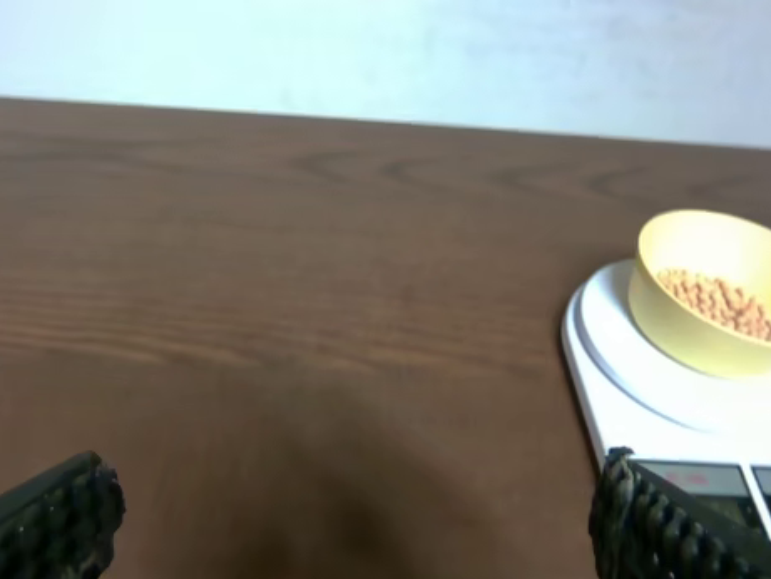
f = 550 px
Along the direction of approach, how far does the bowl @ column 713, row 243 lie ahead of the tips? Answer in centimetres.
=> 26.9 cm
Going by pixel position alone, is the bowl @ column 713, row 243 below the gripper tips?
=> No
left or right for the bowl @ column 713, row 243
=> Right
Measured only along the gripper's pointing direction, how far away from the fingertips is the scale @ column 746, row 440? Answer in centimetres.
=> 16.7 cm
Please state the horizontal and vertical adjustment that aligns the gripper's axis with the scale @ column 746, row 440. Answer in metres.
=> Right: 0.217 m; down: 0.132 m
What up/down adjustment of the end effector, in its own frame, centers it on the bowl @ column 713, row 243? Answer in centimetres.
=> Down: 5.2 cm
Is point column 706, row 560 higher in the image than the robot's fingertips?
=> No
